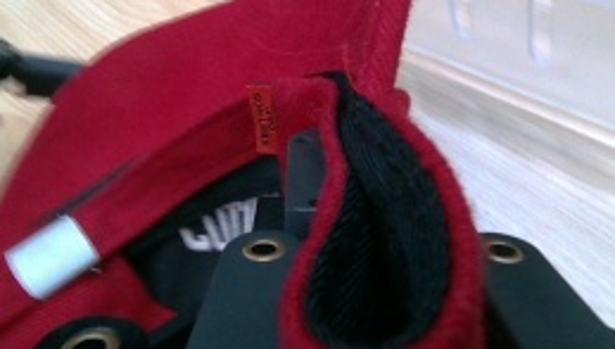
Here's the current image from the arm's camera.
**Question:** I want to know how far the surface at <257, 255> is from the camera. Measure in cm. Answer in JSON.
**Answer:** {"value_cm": 8.2}

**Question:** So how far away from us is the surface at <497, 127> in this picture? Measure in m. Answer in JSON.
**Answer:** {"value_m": 0.249}

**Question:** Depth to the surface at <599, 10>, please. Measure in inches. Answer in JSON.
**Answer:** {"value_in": 7.5}

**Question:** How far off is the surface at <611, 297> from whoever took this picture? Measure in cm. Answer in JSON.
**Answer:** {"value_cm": 19.7}

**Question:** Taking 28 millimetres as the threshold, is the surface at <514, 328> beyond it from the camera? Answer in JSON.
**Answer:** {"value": true}

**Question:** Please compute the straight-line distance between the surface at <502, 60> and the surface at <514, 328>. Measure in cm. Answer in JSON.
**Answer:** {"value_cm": 21.0}

